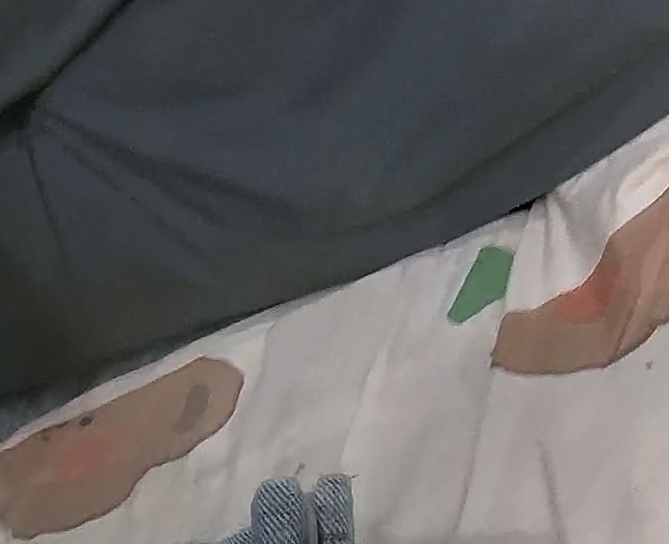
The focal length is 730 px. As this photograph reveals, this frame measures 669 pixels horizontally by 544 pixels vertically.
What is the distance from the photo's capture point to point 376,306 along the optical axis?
406 mm

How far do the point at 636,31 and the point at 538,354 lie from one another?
0.528 ft

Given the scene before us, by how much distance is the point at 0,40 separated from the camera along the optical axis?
382 mm

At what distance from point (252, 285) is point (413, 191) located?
0.115m

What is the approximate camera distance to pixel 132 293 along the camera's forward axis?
44.4cm

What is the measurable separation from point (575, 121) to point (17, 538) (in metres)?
0.382

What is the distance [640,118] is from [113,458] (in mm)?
340

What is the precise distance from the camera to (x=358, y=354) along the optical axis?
1.256 feet

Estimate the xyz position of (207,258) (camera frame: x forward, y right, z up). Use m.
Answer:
(0.427, -0.074, 0.009)

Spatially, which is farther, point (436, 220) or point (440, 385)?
point (436, 220)

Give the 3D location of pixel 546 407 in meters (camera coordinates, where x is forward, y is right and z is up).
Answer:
(0.297, 0.090, -0.055)

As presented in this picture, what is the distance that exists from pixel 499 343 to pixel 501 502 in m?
0.088

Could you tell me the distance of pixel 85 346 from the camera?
1.545 ft

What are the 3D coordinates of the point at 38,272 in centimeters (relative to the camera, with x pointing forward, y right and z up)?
(43.8, -18.6, 0.5)

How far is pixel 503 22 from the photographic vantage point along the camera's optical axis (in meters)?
0.334

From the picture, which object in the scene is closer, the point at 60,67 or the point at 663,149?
the point at 663,149

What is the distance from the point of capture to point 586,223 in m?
0.348

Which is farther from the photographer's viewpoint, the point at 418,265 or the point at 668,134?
the point at 418,265

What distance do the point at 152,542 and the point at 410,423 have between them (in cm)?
14.2

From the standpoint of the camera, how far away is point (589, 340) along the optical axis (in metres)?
0.311

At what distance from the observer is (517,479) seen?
0.275m
